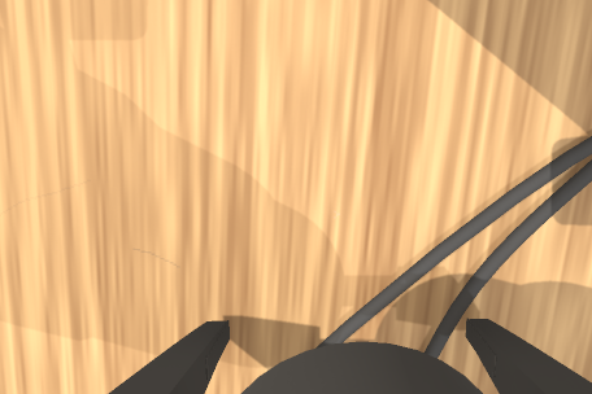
Question: How much should the hand move in the plane perpendicular to the gripper's axis to point right at point (91, 306)? No need to be exact.
Answer: Left by 10 cm, up by 1 cm.

Question: How much should the hand move in the plane perpendicular to the gripper's axis to point right at point (27, 366)? No need to be exact.
Answer: Left by 12 cm, down by 2 cm.

Question: How far ahead, along the approach direction, is point (27, 366) from the gripper fingers? No need to be exact.
Answer: 1 cm.

